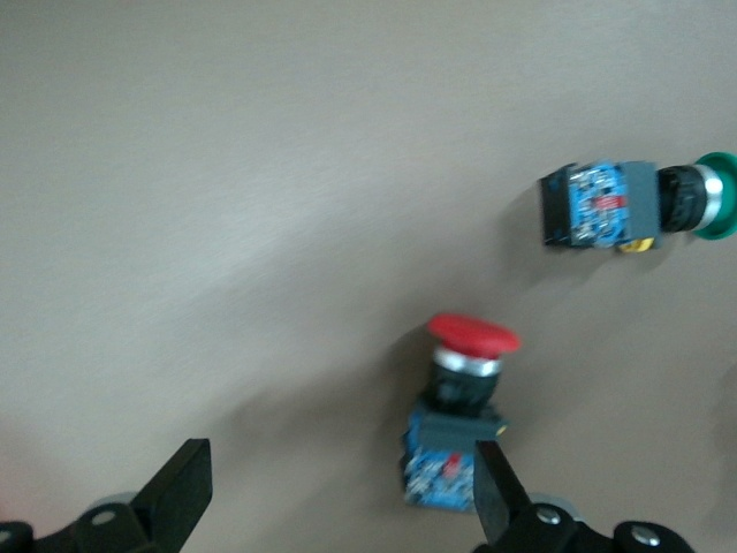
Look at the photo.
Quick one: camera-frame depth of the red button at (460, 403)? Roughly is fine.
About 186 millimetres

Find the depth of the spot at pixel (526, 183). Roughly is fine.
About 211 millimetres

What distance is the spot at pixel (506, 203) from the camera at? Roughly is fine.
About 211 millimetres

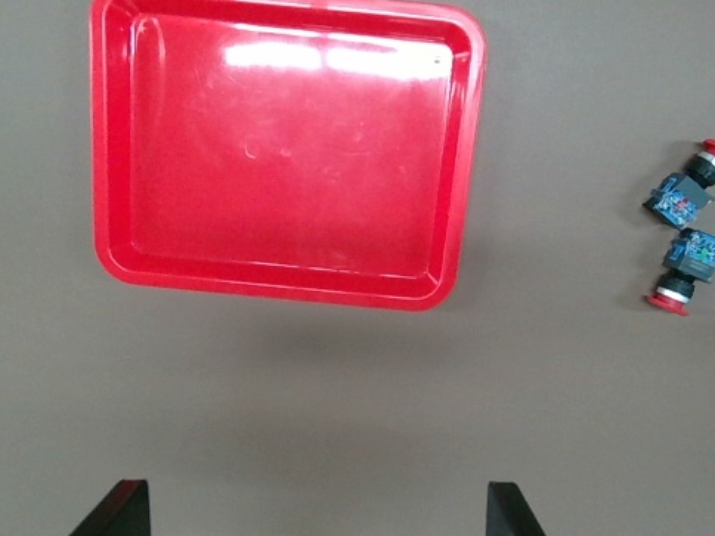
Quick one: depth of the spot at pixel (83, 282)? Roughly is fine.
About 563 millimetres

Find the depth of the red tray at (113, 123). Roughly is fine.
About 504 millimetres

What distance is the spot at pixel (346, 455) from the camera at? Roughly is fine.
About 603 millimetres

